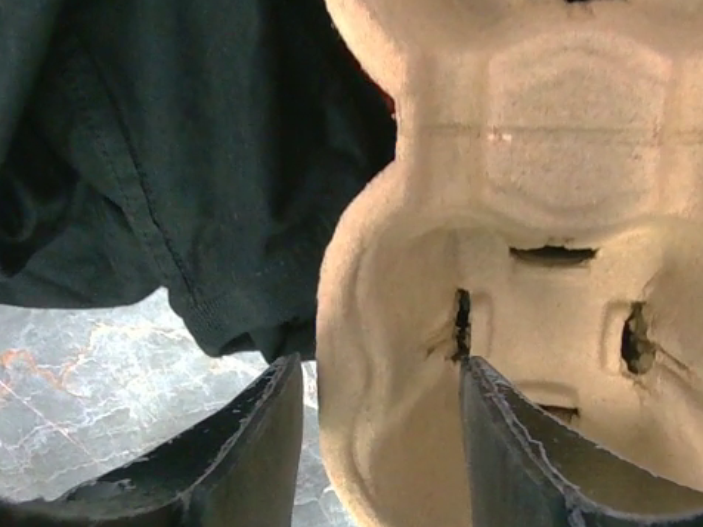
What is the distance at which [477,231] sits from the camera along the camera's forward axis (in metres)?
0.17

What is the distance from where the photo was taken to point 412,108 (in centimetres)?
13.5

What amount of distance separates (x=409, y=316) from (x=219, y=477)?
0.09 meters

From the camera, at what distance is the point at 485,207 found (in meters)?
0.14

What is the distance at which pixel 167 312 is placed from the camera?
0.818 feet

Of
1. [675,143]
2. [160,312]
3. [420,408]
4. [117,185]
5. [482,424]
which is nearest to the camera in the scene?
[482,424]

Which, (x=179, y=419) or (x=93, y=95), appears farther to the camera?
(x=179, y=419)

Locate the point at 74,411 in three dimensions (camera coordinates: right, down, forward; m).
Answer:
(-0.117, 0.063, 0.273)

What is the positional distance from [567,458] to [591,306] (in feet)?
0.31

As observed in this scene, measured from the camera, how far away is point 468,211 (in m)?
0.14

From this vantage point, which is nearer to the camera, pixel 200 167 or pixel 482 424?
pixel 482 424

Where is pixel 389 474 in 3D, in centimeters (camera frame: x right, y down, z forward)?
(1.0, 5.2, 15.5)

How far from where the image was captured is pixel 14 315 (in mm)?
269

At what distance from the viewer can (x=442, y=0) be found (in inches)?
5.55

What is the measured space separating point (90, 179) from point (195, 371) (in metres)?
0.09

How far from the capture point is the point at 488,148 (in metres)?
0.13

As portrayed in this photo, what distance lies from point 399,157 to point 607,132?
4.3 cm

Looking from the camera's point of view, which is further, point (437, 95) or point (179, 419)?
point (179, 419)

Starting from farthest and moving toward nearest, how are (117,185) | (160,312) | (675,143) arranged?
(160,312) > (117,185) > (675,143)

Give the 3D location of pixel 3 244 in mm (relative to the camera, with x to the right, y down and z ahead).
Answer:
(-96, -5, 182)

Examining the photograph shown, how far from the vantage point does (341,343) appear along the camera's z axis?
0.14m

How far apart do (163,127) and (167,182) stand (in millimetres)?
15
